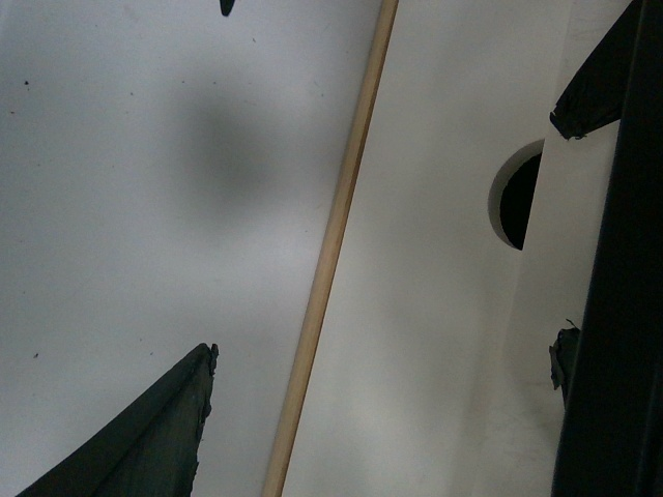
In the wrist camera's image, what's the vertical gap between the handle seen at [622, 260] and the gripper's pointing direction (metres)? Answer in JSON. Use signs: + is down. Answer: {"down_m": -0.039}
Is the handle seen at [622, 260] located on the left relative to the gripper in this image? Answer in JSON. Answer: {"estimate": false}
